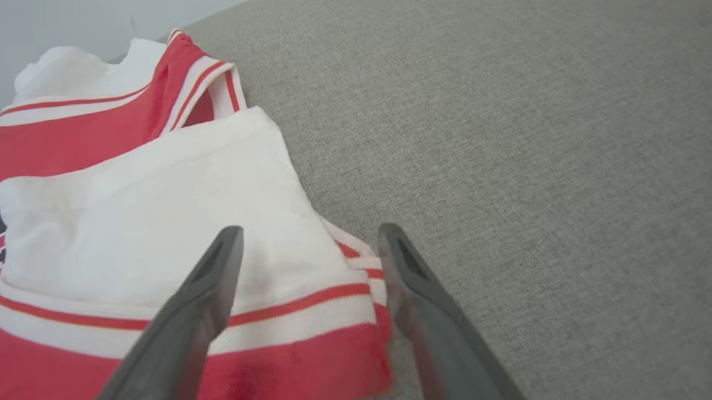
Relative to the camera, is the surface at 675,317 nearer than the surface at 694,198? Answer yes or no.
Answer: Yes
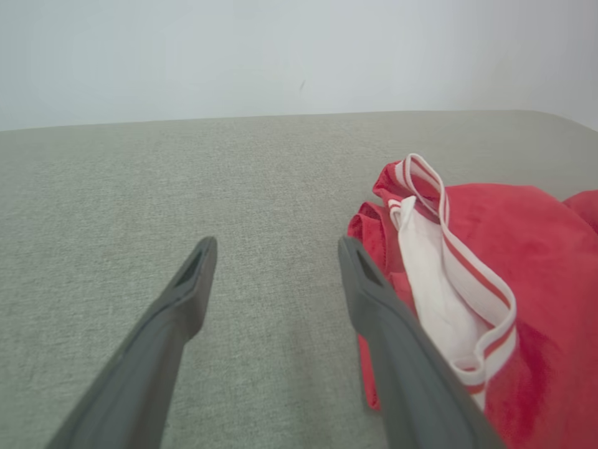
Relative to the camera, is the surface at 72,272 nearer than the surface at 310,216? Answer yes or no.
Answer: Yes
